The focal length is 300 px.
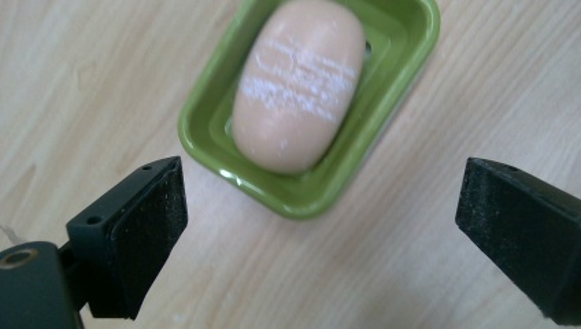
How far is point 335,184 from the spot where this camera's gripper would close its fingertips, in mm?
32

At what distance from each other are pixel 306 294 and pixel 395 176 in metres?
0.091

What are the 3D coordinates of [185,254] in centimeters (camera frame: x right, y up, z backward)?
(-6.9, -5.9, -19.4)

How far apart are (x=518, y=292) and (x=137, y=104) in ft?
0.844

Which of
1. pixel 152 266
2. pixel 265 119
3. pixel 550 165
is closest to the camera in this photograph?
pixel 152 266

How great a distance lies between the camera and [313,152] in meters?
0.148

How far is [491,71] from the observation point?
6.58 inches

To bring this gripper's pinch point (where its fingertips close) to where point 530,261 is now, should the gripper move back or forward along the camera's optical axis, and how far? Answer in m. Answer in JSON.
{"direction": "back", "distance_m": 0.042}

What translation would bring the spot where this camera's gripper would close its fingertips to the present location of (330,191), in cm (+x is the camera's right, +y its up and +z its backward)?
(1.0, -0.5, -3.0)

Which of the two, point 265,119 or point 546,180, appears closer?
point 265,119

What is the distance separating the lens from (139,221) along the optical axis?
0.070 meters

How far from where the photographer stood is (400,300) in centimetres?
17.9

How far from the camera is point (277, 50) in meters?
0.142

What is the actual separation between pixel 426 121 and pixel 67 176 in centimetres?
23.5

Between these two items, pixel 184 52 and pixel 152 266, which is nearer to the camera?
pixel 152 266

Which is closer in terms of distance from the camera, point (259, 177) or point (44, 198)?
point (259, 177)

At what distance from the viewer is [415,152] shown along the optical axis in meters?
0.173

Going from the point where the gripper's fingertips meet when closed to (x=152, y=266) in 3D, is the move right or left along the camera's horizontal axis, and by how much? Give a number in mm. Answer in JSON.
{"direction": "left", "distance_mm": 45}

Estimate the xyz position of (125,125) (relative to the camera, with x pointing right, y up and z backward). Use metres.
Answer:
(-0.108, 0.026, -0.194)

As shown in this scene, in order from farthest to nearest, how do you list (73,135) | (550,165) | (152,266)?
(73,135) → (550,165) → (152,266)

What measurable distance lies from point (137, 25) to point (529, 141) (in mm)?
244

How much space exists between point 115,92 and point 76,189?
2.86 inches

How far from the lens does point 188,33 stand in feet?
0.606

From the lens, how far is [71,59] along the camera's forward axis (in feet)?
0.639

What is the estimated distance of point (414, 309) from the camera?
179 millimetres

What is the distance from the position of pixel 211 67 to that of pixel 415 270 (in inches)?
6.38

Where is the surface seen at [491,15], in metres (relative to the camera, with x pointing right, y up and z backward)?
(0.113, 0.084, -0.166)
